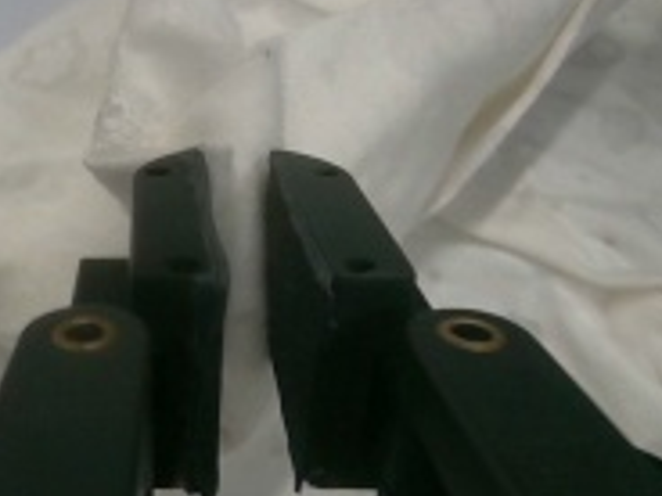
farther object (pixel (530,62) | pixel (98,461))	pixel (530,62)
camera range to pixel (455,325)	8 cm
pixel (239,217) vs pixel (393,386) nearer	pixel (393,386)
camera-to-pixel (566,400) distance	7 cm
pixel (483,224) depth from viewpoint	21 cm
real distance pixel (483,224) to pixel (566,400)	14 cm
